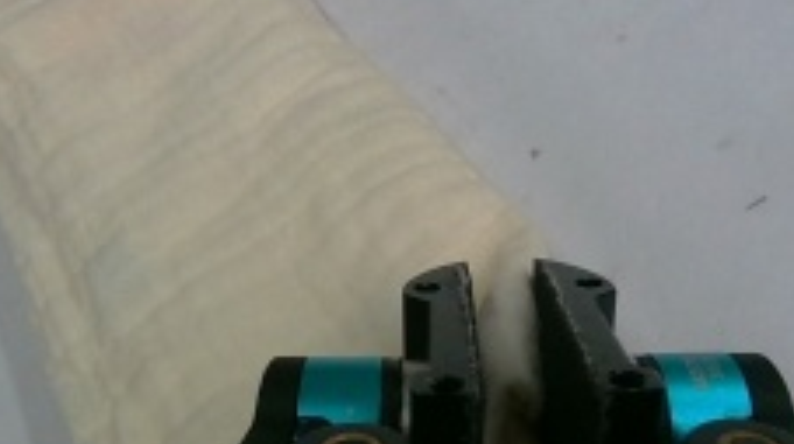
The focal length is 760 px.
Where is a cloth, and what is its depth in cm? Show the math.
Position in the image: (229, 187)
Edges: (34, 296), (442, 140)
Apparent span = sqrt((442 - 34)**2 + (296 - 140)**2) = 437 px
Real span ~ 9.2 cm
Depth = focal length * real span / apparent span = 760 * 9.2 / 437 = 16.0 cm
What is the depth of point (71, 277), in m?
0.153
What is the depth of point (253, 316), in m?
0.132
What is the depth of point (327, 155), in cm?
14.4
